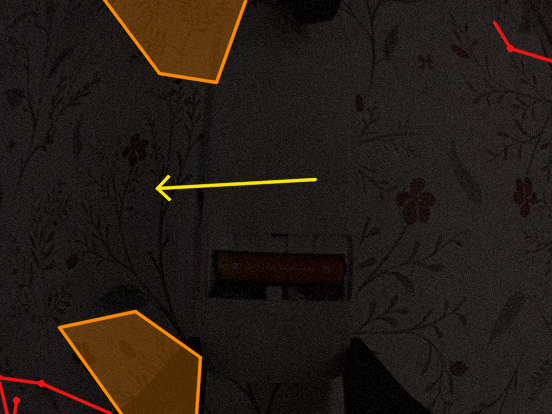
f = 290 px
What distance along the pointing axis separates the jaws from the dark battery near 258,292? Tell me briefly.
About 0.010 meters, forward only.

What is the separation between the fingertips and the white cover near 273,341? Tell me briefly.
Approximately 0.010 meters.

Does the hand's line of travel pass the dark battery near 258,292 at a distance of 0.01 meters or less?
no

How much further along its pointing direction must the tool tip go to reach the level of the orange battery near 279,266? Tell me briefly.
Close to 0.014 meters.

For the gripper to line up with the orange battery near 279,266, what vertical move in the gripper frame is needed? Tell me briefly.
Moving 0.029 meters up aligns it.

